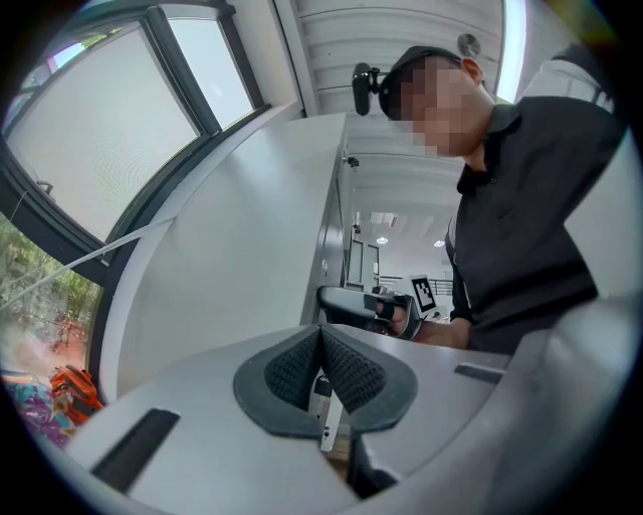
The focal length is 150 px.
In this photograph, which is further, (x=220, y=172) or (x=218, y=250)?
(x=220, y=172)

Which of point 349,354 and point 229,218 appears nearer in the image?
point 349,354

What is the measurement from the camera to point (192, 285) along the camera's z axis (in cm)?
19.8

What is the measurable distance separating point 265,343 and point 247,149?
1.985 feet

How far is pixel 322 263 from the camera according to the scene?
208mm

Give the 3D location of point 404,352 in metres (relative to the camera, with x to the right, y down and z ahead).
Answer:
(0.043, 0.050, 0.064)

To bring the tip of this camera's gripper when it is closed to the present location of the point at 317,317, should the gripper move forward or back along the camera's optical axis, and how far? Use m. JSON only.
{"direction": "forward", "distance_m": 0.079}

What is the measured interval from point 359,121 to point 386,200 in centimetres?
101.2

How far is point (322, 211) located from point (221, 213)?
211mm

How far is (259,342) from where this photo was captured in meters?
0.08

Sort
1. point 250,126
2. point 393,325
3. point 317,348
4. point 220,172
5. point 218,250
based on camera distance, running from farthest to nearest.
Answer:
point 250,126, point 220,172, point 218,250, point 393,325, point 317,348

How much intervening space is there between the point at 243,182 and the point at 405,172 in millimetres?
2048

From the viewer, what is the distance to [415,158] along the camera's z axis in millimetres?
1462

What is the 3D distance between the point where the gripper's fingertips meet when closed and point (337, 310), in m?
0.07

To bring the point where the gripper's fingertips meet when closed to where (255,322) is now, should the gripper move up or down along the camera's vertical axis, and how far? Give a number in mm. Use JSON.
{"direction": "down", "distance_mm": 23}

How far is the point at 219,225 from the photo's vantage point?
0.823 ft

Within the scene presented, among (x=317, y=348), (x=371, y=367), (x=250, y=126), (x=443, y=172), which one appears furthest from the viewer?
(x=443, y=172)

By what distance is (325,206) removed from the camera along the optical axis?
21.8cm

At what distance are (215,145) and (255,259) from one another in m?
0.88

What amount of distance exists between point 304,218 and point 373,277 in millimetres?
1029

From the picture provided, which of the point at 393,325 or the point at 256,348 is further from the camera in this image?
the point at 393,325

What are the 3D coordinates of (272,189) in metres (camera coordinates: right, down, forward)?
(-0.092, -0.124, 0.269)

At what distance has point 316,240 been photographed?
0.623 ft

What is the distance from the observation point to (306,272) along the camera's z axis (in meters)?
0.17

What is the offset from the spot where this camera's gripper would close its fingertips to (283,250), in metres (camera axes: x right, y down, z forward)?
(-0.056, -0.058, 0.083)

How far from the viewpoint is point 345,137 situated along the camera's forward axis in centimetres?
42.8

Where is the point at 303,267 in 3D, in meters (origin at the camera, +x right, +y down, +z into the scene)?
(-0.020, 0.014, 0.175)
